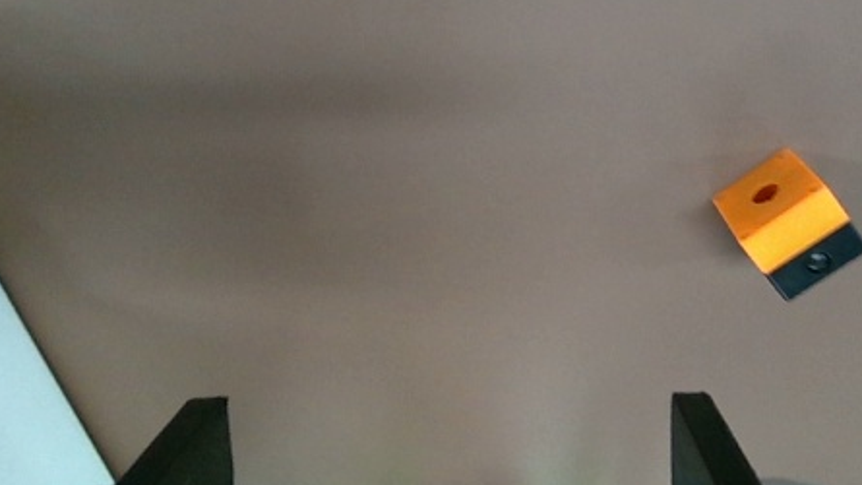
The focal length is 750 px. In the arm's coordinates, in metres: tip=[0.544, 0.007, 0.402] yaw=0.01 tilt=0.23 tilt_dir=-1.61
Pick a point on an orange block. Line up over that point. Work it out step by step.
Orange block: pixel (787, 222)
Where the gripper would land: (485, 21)
Error right in the image: about 0.212 m
Error up in the image: about -0.129 m
Image right, in the arm's axes = (cos(yaw), sin(yaw)) = (cos(0.01), sin(0.01)) = (1.000, 0.010)
Image up, in the arm's axes = (-sin(yaw), cos(yaw)) = (-0.010, 1.000)
Move = error right * image right + error up * image up = 0.212 * (1.000, 0.010) + (-0.129) * (-0.010, 1.000) = (0.213, -0.127) m
New position = tip + move = (0.544, 0.007) + (0.213, -0.127) = (0.757, -0.120) m
Length of the move = sqrt(0.213^2 + (-0.127)^2) = 0.248 m
Already lined up (within 0.02 m)? 0.248 >= 0.02, so no
